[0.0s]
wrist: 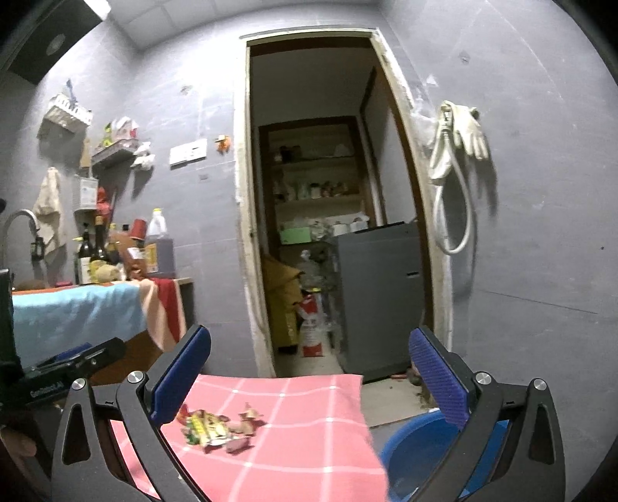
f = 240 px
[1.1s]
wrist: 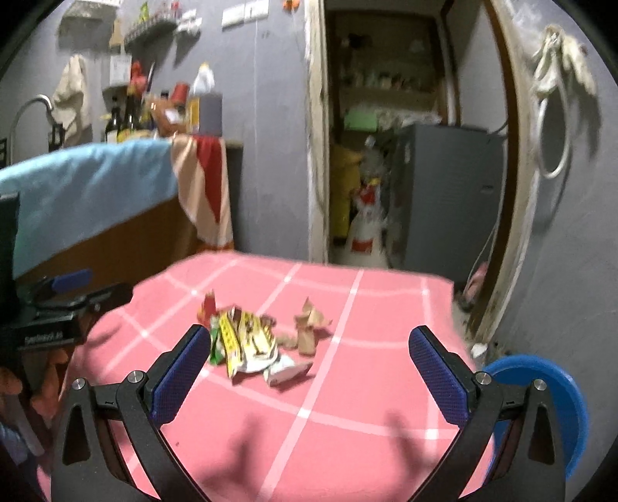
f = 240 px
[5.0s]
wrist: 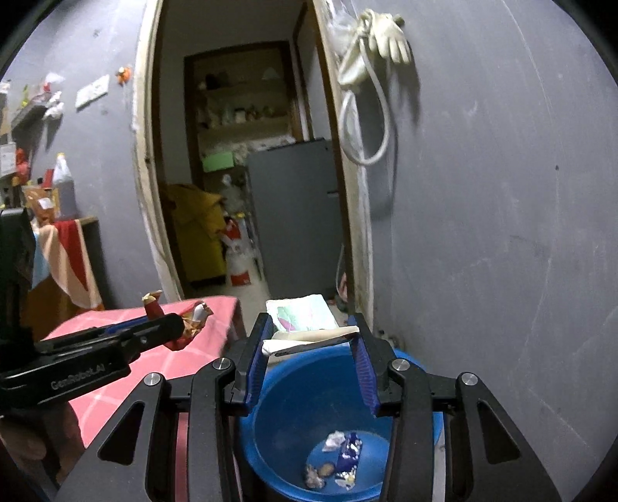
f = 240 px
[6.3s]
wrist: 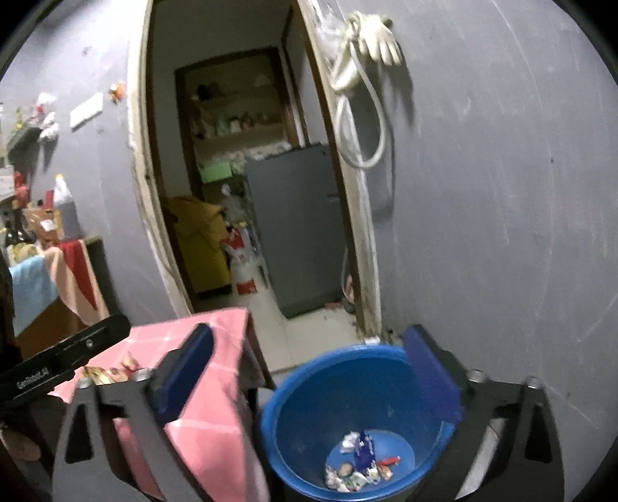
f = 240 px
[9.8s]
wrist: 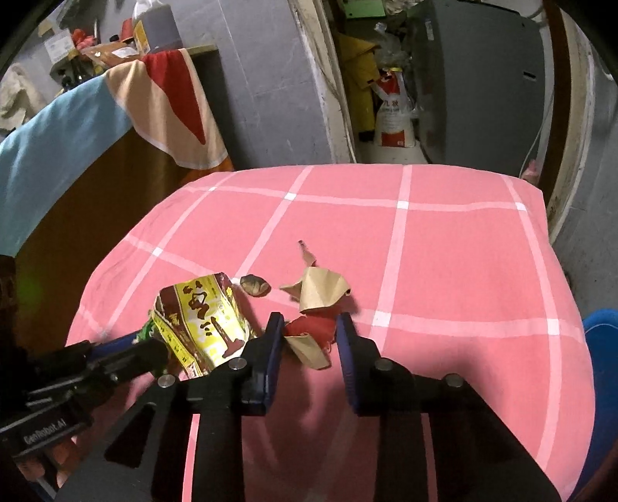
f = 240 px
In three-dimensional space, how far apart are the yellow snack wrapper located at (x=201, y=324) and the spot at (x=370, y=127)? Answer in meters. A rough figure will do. I'd say 1.5 m.
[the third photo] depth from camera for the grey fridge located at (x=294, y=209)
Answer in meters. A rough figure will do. About 1.1 m.
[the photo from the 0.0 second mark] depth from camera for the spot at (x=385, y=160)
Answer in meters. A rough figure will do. That's 1.7 m.
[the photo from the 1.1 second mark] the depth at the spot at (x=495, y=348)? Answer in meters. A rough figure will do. Roughly 0.7 m.
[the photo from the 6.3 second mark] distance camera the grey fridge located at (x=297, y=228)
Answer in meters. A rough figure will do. 1.2 m.
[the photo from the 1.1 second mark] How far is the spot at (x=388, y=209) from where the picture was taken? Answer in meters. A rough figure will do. Roughly 1.5 m.
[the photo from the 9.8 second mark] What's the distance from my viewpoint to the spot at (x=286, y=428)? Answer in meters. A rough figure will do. The depth is 0.1 m.
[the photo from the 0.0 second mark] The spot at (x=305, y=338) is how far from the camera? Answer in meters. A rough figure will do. The depth is 1.7 m.
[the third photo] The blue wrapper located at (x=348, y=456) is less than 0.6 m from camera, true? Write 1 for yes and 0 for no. 1
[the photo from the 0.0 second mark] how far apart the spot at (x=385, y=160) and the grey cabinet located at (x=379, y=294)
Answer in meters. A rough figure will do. Somewhere around 1.1 m.
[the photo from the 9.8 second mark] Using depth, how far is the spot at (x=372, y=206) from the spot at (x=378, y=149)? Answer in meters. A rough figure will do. Around 1.3 m, point to point.
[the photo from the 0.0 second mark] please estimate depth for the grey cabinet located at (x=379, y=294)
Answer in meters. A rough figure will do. About 1.2 m.
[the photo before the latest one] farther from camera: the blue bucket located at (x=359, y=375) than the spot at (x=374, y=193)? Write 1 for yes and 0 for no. 0
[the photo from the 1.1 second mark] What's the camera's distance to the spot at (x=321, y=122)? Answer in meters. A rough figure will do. It's roughly 0.6 m from the lens.
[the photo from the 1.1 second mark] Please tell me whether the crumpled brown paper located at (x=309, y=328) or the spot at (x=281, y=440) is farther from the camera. The crumpled brown paper located at (x=309, y=328).
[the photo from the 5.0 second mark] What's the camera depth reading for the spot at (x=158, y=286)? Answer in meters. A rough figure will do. 0.7 m, roughly.
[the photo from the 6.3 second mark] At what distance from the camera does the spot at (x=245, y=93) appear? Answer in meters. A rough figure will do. 1.7 m.
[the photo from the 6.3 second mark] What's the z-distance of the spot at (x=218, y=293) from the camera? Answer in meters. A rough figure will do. 1.8 m, roughly.
